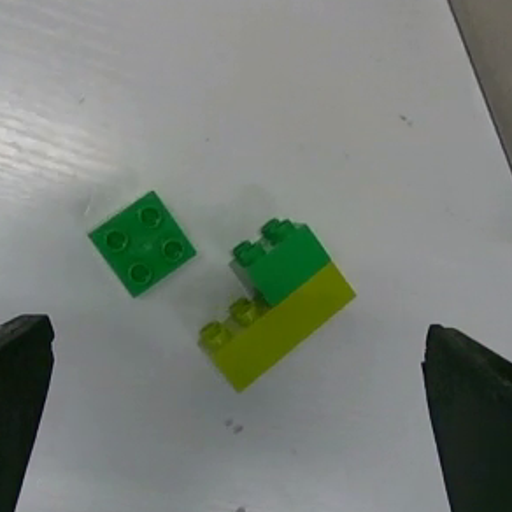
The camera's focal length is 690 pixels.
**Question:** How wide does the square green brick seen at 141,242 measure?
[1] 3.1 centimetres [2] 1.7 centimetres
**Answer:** 1

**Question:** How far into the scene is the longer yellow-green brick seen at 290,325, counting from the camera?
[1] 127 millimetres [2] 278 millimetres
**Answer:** 2

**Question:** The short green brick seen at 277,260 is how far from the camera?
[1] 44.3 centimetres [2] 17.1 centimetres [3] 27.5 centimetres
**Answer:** 3

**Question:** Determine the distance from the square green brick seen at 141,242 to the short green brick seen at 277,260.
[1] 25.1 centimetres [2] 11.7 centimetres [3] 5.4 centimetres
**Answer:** 3

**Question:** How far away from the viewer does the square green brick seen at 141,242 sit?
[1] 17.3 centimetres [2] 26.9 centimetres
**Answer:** 2

